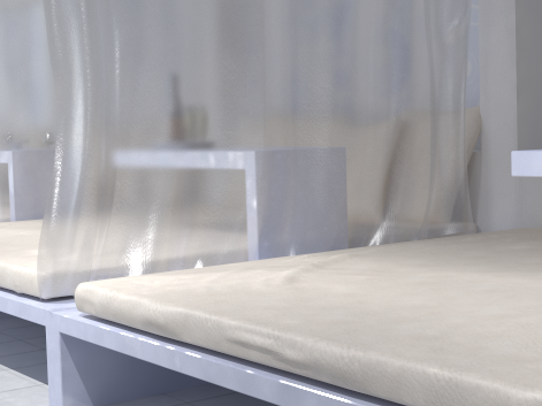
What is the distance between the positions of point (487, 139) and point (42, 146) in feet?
7.79

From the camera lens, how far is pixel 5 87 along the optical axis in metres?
5.25

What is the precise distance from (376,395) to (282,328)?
1.11 feet

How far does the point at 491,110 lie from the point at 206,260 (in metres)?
1.54

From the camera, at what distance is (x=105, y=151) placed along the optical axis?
124 inches

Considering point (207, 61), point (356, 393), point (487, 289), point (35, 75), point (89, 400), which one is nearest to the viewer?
point (356, 393)

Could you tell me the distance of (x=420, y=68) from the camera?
3883mm

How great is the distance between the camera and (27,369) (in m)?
3.64

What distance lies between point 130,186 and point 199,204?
269 millimetres

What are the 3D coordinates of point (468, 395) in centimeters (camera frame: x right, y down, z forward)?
(33, 32, 172)

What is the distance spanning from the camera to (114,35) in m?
3.18

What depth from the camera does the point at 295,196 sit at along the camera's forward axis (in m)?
3.64

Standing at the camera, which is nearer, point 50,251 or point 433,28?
point 50,251

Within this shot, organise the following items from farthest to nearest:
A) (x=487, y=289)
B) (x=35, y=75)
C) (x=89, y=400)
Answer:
(x=35, y=75)
(x=89, y=400)
(x=487, y=289)

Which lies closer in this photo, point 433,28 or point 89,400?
point 89,400

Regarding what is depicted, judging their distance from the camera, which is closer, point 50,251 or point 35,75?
point 50,251

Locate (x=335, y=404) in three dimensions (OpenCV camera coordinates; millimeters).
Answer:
(126, 392, 1991)

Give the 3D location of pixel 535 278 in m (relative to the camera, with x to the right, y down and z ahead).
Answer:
(0.70, 0.20, 2.68)

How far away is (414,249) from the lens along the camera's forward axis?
3.44 m

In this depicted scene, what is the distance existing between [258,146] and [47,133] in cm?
226

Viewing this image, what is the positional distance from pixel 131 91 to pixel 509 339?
5.43 feet

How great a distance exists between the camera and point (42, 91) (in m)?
5.36

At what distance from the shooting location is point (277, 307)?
2430 millimetres
